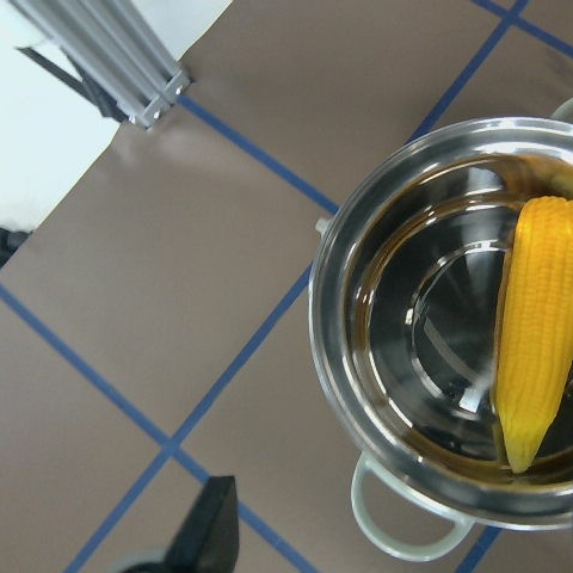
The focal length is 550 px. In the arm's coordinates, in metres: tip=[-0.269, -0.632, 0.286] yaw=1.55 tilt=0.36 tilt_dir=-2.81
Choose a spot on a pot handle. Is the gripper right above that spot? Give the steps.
Pot handle: pixel (400, 549)
Where the gripper would land: (416, 452)
Offset right in the image ≈ -0.011 m
Offset up in the image ≈ -0.052 m
Image right, in the arm's axes = (cos(yaw), sin(yaw)) = (cos(1.55), sin(1.55)) = (0.021, 1.000)
Image up, in the arm's axes = (-sin(yaw), cos(yaw)) = (-1.000, 0.021)
Move = offset right × image right + offset up × image up = -0.011 × (0.021, 1.000) + (-0.052) × (-1.000, 0.021) = (0.052, -0.012) m
Goal = tip + move = (-0.269, -0.632) + (0.052, -0.012) = (-0.217, -0.644) m
Length of the move = √(0.052² + (-0.012)²) = 0.053 m
Lined up (within 0.02 m)? 0.053 ≥ 0.02, so no
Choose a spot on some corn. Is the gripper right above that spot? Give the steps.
Corn: pixel (543, 283)
Where the gripper would land: (416, 452)
Offset right in the image ≈ 0.085 m
Offset up in the image ≈ 0.102 m
Image right, in the arm's axes = (cos(yaw), sin(yaw)) = (cos(1.55), sin(1.55)) = (0.021, 1.000)
Image up, in the arm's axes = (-sin(yaw), cos(yaw)) = (-1.000, 0.021)
Move = offset right × image right + offset up × image up = 0.085 × (0.021, 1.000) + 0.102 × (-1.000, 0.021) = (-0.100, 0.087) m
Goal = tip + move = (-0.269, -0.632) + (-0.100, 0.087) = (-0.369, -0.545) m
Length of the move = √((-0.100)² + 0.087²) = 0.133 m
Lined up (within 0.02 m)? 0.133 ≥ 0.02, so no
